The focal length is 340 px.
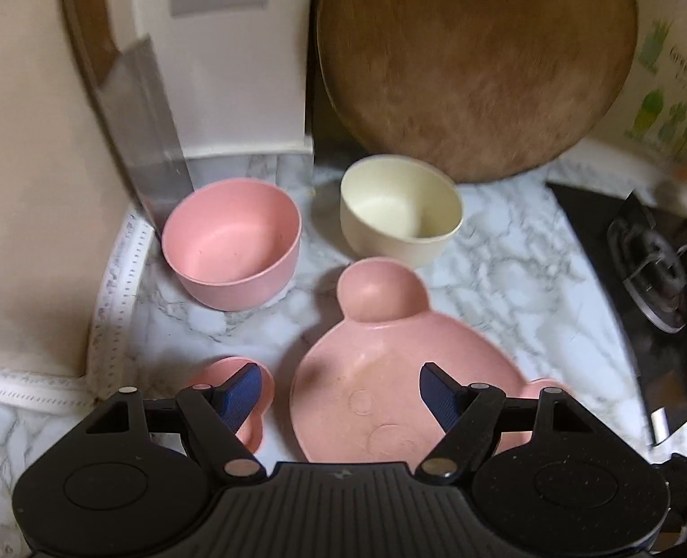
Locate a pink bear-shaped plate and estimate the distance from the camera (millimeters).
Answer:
(380, 371), 249 millimeters

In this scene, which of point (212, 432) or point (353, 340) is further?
point (353, 340)

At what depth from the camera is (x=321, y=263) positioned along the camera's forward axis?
0.312m

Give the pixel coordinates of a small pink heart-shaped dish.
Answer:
(257, 411)

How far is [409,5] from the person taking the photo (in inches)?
8.19

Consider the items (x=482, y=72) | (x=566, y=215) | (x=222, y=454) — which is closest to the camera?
(x=222, y=454)

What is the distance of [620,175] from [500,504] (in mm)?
832

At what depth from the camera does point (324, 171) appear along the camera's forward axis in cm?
39.4

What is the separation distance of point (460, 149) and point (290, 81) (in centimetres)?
20.6

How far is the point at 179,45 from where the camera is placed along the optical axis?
21.9 cm

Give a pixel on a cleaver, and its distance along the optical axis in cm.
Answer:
[138,115], 20.1 cm

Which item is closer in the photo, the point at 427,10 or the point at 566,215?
the point at 427,10

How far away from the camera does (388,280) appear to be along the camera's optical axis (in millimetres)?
275

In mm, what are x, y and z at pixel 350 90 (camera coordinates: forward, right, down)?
(275, 7, -172)

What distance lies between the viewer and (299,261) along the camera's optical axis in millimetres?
310

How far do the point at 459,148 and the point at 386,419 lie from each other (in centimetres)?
30.4

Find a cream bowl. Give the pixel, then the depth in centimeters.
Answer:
[401, 207], 35.7 centimeters

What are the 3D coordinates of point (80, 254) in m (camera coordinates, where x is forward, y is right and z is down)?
(0.164, -0.165, -0.016)

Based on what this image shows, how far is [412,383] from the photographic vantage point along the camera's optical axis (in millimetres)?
245

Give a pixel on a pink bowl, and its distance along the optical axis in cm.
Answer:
(232, 245), 30.5 cm

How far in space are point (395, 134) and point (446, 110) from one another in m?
0.062

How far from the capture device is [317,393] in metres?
0.218

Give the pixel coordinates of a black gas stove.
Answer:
(650,276)
